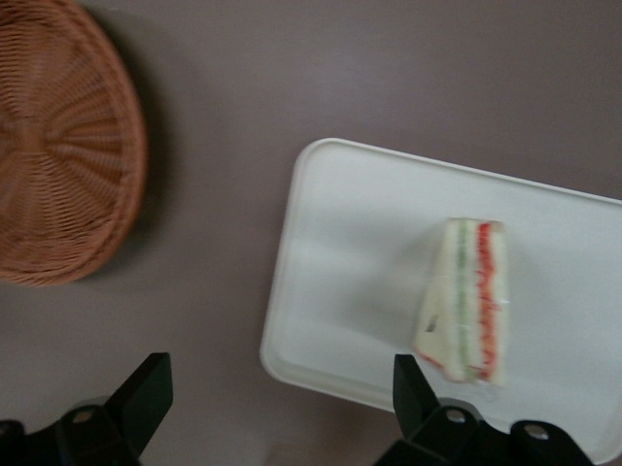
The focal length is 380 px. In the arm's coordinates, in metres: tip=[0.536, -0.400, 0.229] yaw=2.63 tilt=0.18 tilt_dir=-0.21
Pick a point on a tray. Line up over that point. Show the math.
Tray: pixel (340, 290)
Where the gripper would land: (337, 243)
Error right in the image ≈ 0.003 m
Error up in the image ≈ -0.051 m
Image right, in the arm's axes = (cos(yaw), sin(yaw)) = (cos(2.63), sin(2.63)) = (-0.872, 0.490)
Image up, in the arm's axes = (-sin(yaw), cos(yaw)) = (-0.490, -0.872)
Move = error right × image right + error up × image up = 0.003 × (-0.872, 0.490) + (-0.051) × (-0.490, -0.872) = (0.022, 0.046) m
Goal = tip + move = (0.536, -0.400) + (0.022, 0.046) = (0.558, -0.354) m
Distance to move = √(0.022² + 0.046²) = 0.051 m
Lined up to begin with (within 0.02 m)? 0.051 ≥ 0.02, so no
